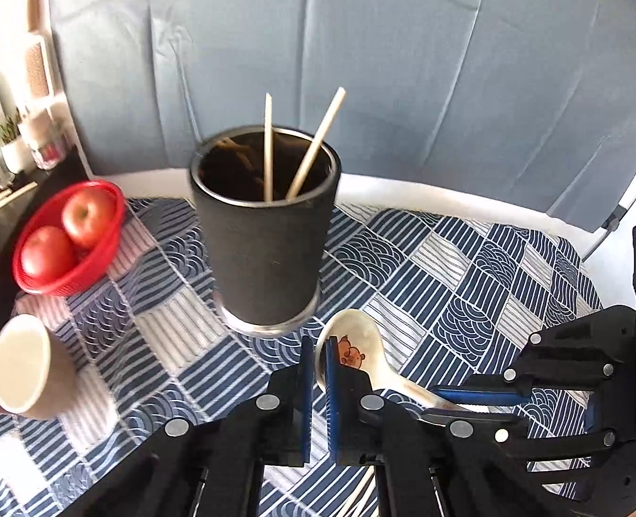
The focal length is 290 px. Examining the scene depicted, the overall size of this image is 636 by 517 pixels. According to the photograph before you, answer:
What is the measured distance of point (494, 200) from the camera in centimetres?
47.6

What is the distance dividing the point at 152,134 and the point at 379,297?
40.2cm

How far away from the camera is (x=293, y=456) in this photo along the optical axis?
0.064 m

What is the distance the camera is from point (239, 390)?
0.241m

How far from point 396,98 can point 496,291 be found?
0.977ft

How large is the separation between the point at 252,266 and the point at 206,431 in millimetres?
140

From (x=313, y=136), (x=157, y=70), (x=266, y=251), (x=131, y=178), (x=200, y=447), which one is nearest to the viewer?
(x=200, y=447)

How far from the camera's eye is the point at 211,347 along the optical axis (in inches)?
10.32

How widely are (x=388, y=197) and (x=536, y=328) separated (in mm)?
303

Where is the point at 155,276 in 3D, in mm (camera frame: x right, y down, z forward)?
(-188, 19, 299)

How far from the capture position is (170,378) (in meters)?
0.234

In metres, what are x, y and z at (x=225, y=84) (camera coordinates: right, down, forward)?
(-0.119, -0.229, 0.318)

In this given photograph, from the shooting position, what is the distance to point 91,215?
10.28 inches

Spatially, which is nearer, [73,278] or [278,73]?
[73,278]

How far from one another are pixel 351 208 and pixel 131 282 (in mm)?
308

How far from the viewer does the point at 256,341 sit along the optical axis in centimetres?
27.4

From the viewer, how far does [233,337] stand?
27.3 centimetres

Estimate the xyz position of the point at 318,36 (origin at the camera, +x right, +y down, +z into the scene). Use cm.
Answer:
(0.2, -26.4, 27.1)

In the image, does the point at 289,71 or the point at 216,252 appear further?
the point at 289,71

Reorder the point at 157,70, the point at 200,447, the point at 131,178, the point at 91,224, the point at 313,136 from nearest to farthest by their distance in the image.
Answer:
the point at 200,447, the point at 313,136, the point at 91,224, the point at 157,70, the point at 131,178

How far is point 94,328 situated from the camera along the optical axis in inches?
9.73

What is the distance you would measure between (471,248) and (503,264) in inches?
2.43
